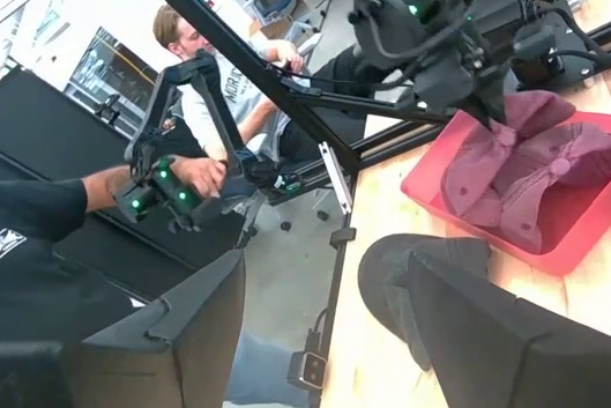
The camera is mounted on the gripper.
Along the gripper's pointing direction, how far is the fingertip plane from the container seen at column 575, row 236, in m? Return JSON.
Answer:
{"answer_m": 0.250}
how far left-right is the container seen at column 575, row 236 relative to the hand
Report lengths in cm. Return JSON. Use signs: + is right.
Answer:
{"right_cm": 28.1}
